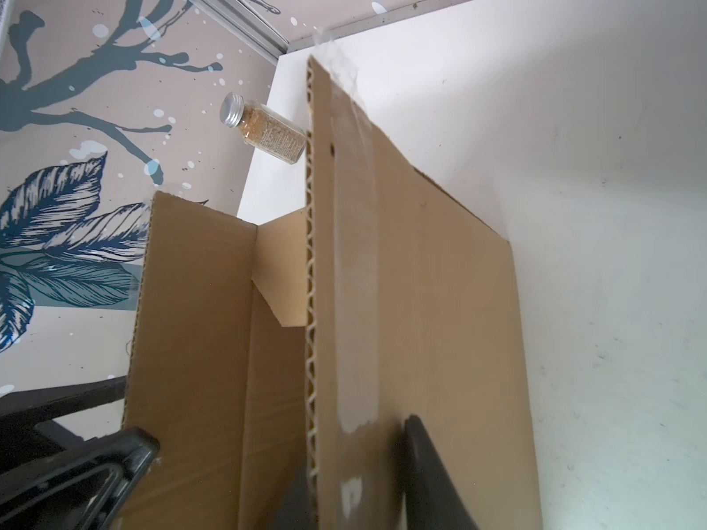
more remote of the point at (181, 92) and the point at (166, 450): point at (181, 92)
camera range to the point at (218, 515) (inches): 7
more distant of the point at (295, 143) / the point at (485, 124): point at (295, 143)
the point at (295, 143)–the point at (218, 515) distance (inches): 17
